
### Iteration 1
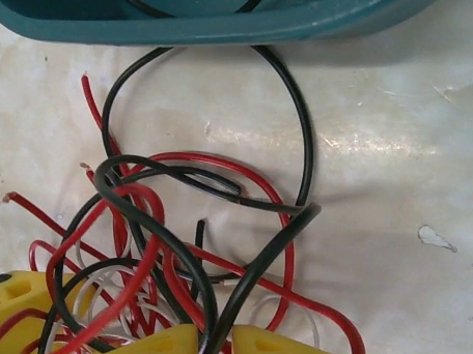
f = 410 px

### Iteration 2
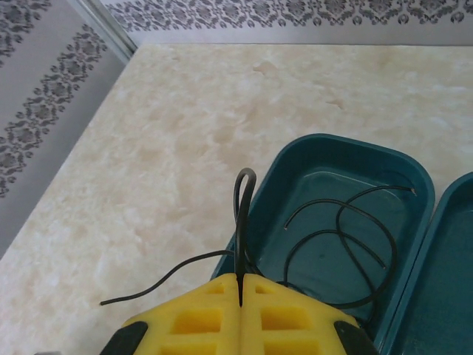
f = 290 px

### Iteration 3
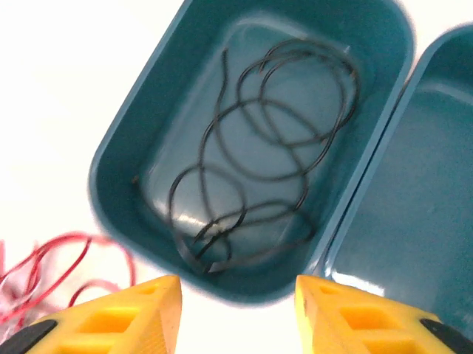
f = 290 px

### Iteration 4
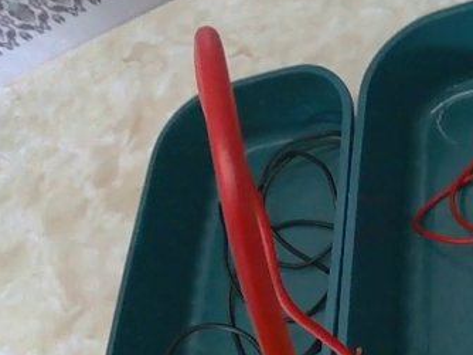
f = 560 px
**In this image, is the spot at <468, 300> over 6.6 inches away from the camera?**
Yes.

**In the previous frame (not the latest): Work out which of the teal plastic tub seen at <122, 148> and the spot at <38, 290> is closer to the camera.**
The teal plastic tub seen at <122, 148>.

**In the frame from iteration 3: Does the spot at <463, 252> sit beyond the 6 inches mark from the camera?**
Yes.

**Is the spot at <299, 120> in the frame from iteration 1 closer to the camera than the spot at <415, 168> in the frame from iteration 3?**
Yes.

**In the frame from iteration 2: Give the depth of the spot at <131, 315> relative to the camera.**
15.8 inches.

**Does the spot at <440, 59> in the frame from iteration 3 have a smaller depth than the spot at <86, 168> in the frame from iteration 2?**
Yes.

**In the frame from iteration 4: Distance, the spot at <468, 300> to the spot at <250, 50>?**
11.9 inches.

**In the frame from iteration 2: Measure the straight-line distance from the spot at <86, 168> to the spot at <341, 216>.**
19.2 inches.

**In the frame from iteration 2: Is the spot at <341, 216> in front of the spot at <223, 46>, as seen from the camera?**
Yes.

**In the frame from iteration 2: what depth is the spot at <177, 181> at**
18.6 inches.

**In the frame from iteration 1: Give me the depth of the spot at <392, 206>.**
5.4 inches.

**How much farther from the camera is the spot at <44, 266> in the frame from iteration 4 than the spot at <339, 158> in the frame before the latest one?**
12.7 inches.

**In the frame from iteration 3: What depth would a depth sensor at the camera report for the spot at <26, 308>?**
9.7 inches.

